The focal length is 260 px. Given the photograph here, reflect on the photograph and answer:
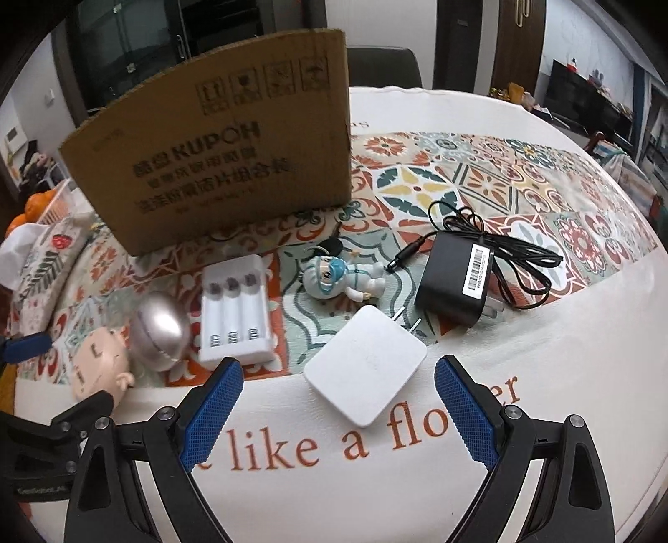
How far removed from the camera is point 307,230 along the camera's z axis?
202 millimetres

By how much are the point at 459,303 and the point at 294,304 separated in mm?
103

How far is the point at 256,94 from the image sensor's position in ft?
0.386

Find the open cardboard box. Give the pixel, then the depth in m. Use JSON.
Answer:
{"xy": [217, 163], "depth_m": 0.153}

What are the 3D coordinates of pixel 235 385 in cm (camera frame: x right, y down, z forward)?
(-4.5, 4.3, 10.1)

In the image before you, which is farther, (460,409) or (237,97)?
(237,97)

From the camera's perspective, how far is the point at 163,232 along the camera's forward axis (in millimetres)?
191

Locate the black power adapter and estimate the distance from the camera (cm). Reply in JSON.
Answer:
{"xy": [455, 280], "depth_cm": 13.8}

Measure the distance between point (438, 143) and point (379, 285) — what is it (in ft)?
0.844

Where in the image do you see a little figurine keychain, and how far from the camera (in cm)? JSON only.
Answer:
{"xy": [338, 277], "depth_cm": 15.0}

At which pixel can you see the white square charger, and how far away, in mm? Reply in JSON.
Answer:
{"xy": [365, 370], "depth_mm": 119}

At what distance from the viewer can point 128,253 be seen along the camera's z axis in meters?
0.197

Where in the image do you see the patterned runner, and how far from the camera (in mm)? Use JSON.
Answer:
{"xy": [480, 175], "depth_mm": 244}

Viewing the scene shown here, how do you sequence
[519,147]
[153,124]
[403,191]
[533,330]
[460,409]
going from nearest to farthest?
[460,409], [153,124], [533,330], [403,191], [519,147]

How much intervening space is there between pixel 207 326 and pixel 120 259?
0.578ft

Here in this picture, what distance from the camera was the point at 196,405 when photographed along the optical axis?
0.072 m

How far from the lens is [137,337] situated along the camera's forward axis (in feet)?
0.421

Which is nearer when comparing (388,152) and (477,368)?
(477,368)

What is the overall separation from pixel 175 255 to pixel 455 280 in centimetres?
22.8

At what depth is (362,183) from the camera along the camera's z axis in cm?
23.5

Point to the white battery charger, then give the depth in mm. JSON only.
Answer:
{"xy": [234, 311], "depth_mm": 157}

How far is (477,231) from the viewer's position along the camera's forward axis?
0.165 metres

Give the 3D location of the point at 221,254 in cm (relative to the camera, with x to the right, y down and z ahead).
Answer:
(-9.5, -2.7, 19.6)
